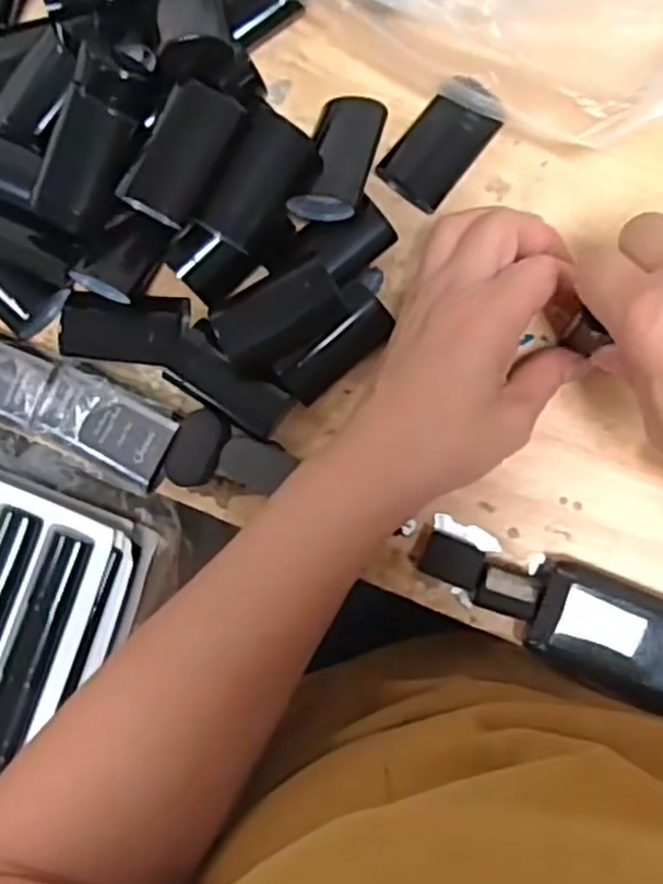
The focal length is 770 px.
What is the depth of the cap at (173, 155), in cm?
33.6
